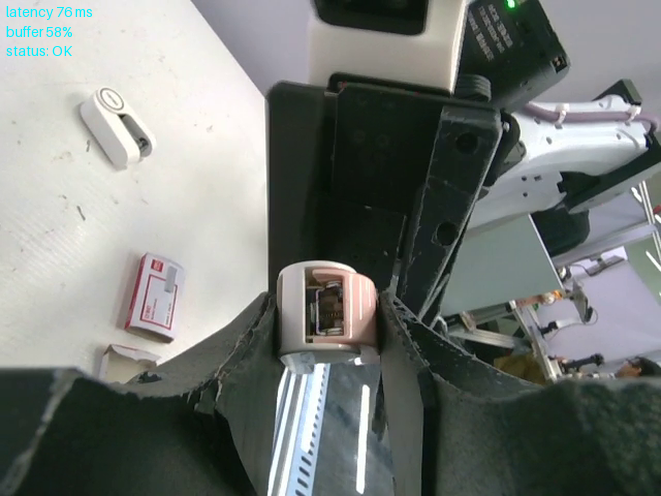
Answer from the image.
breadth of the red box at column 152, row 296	33mm.
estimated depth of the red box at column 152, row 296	323mm.
